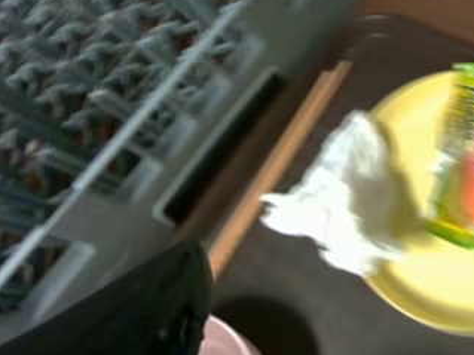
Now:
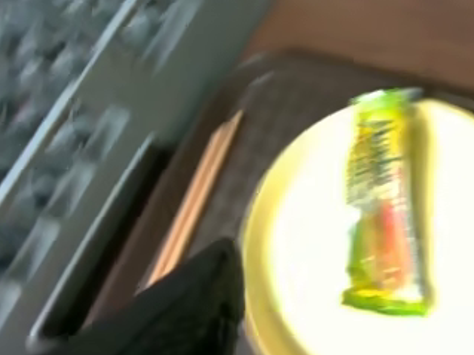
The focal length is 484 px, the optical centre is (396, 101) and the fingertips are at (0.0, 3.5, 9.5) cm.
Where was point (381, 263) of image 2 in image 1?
[461, 203]
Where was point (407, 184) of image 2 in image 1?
out of view
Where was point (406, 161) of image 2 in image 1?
out of view
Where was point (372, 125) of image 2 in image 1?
[470, 90]
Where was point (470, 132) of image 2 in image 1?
out of view
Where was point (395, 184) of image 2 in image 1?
out of view
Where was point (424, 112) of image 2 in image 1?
out of view
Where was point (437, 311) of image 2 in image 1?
out of view
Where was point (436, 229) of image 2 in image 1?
out of view
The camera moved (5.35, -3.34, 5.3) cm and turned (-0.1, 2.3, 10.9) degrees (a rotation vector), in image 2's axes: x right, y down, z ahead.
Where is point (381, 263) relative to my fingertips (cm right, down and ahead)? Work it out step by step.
Same point in image 1: (461, 203)
Lens distortion: small
Corrected for the turn = (461, 203) rotated by (0.1, -2.3, -10.9) degrees = (459, 189)
Parallax in x = 459 - 381 = 78 px
Pixels from centre = 459 - 396 = 63 px
Depth = (focal length · move right - pixels from centre · move ahead) / parallax = (484 · 5.35 - 63 · 5.3) / 78 = (2589.4 - 333.9) / 78 = 2255.5 / 78 = 28.9 cm
Right of the camera = (x - centre x) · depth / focal length = (381 - 396) · 28.9 / 484 = -0.9 cm
Down from the camera = (y - centre y) · depth / focal length = (263 - 101) · 28.9 / 484 = 9.7 cm
Offset = (right, down, depth) - fingertips = (-0.9, 9.7, 28.9) - (0.0, 3.5, 9.5) = (-0.9, 6.2, 19.4) cm
Would closing now pinch that exact spot? no
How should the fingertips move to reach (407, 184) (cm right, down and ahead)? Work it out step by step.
Same point in image 1: out of view, so can't triangulate
Estimated depth ≈ 29.3 cm
Right of the camera = (x - centre x) · depth / focal length = (407 - 396) · 29.3 / 484 = 0.7 cm
Down from the camera = (y - centre y) · depth / focal length = (184 - 101) · 29.3 / 484 = 5.0 cm
Offset = (right, down, depth) - fingertips = (0.7, 5.0, 29.3) - (0.0, 3.5, 9.5) = (0.7, 1.5, 19.8) cm
Would closing now pinch that exact spot? no
